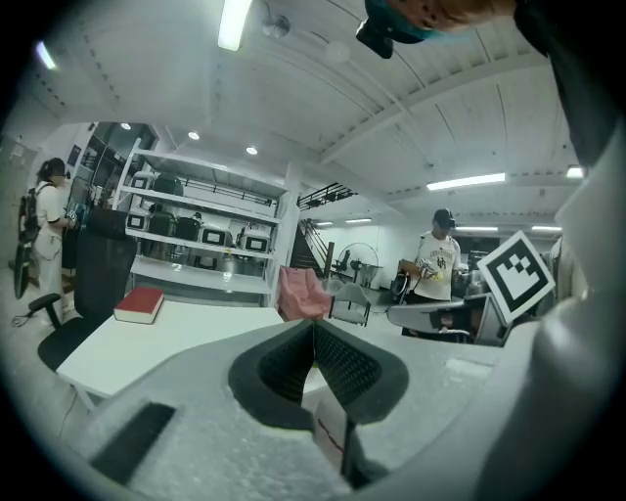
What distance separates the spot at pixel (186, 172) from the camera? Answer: 1.47m.
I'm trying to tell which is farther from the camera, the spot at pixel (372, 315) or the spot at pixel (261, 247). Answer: My answer is the spot at pixel (372, 315).
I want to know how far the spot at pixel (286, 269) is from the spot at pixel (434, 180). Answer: Just about 3.27m.
